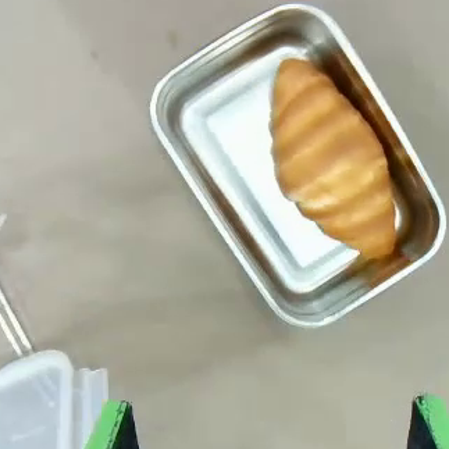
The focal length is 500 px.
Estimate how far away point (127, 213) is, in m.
0.355
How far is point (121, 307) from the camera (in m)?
0.368
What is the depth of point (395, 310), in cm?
37.3
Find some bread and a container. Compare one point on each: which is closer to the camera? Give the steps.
Bread: at (330, 157), depth ≈ 30.8 cm
Container: at (211, 102), depth ≈ 34.1 cm
Compare the depths: 30.8 < 34.1
Closer to the camera: bread
